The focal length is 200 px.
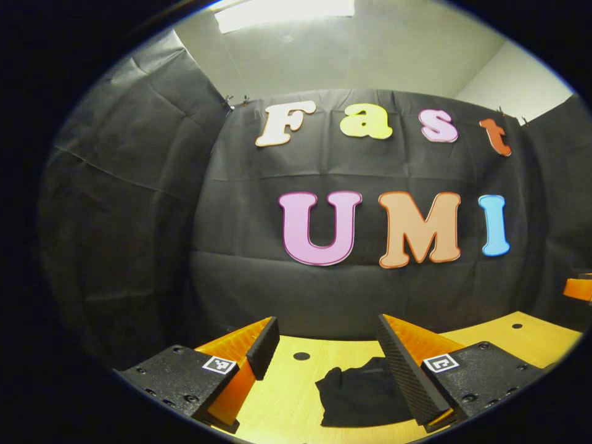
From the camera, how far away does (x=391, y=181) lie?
0.673 meters

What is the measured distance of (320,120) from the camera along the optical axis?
2.724 feet

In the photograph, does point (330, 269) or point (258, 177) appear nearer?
point (330, 269)

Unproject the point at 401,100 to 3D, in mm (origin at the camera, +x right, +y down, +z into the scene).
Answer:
(507, -725, 712)

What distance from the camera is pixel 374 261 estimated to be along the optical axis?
2.087 feet

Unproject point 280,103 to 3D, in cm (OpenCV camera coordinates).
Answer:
(-12.3, -76.4, 93.1)

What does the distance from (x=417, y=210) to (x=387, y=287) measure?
34.0 cm

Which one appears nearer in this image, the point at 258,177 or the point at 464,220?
the point at 464,220

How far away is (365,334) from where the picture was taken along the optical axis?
589 millimetres

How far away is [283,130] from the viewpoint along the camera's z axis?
88.1cm

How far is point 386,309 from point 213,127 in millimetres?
1300

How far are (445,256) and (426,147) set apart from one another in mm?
535

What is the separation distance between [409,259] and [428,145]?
1.879 ft

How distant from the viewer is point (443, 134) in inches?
24.52

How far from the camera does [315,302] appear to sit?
2.166 feet

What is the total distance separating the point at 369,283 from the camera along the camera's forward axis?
62.4 centimetres

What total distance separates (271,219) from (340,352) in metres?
0.628

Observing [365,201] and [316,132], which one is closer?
[365,201]

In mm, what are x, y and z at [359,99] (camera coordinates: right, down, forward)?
(292, -726, 786)

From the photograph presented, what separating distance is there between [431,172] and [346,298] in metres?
0.664

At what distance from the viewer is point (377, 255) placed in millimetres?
637
